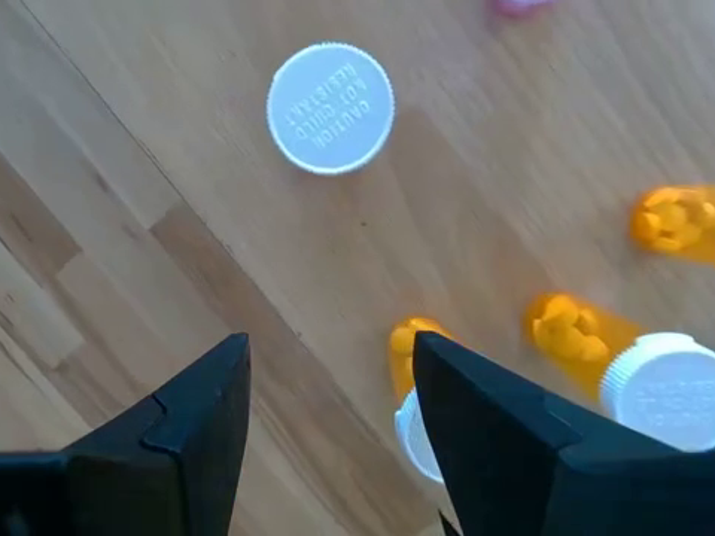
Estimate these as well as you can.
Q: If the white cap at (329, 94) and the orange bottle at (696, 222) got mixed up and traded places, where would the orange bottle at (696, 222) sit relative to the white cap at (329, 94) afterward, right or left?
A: left
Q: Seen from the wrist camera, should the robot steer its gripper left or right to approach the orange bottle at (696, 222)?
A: right
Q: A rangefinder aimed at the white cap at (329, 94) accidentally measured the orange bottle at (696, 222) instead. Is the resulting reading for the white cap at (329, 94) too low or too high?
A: too high
